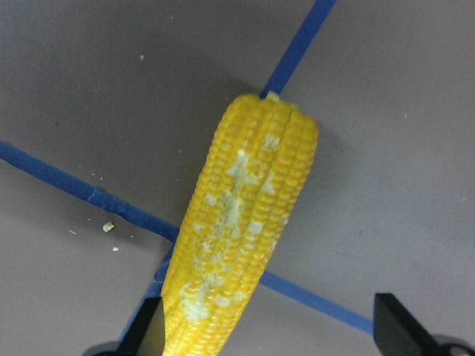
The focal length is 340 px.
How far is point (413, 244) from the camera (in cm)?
23.2
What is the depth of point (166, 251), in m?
0.21
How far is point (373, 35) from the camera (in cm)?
19.8
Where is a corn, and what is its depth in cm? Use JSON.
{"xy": [260, 159], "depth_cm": 15.5}
